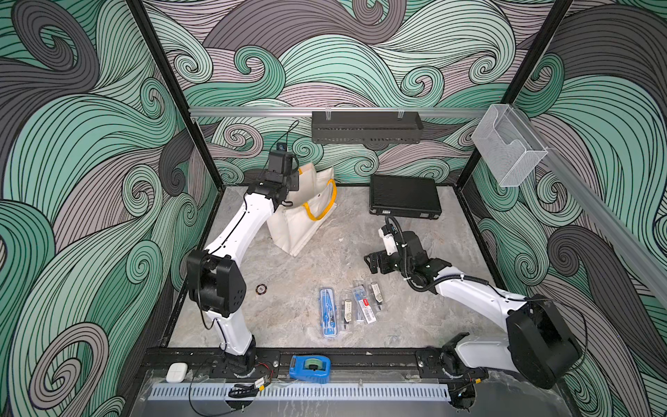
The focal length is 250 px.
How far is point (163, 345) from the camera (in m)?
0.82
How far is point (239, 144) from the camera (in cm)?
110.6
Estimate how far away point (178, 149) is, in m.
0.95
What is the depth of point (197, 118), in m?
1.00
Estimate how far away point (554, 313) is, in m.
0.44
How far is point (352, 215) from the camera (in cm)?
112.1
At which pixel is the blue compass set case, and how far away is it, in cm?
(328, 304), 85.1 cm
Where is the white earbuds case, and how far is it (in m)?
(176, 373), 0.721 m
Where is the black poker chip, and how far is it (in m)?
(261, 289), 0.901 m
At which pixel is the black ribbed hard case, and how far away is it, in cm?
(385, 190), 114.3 cm
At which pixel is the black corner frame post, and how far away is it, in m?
(558, 9), 0.719 m
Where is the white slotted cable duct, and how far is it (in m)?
(156, 392), 0.711 m
